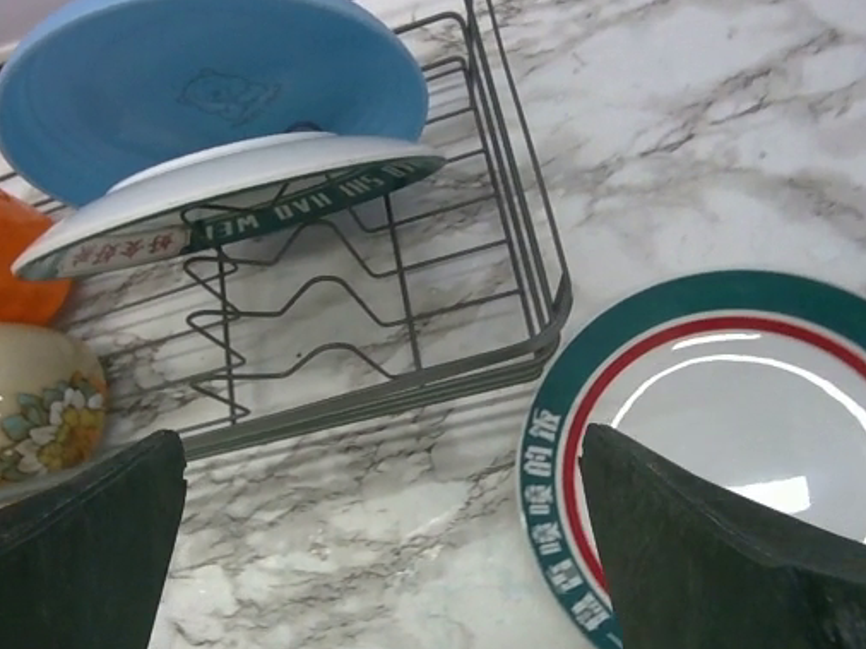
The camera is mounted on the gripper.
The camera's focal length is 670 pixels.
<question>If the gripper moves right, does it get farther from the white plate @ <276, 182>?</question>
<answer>yep</answer>
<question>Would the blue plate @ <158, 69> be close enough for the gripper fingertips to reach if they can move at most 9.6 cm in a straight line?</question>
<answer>nope</answer>
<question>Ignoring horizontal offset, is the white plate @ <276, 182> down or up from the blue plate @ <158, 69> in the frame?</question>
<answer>down</answer>
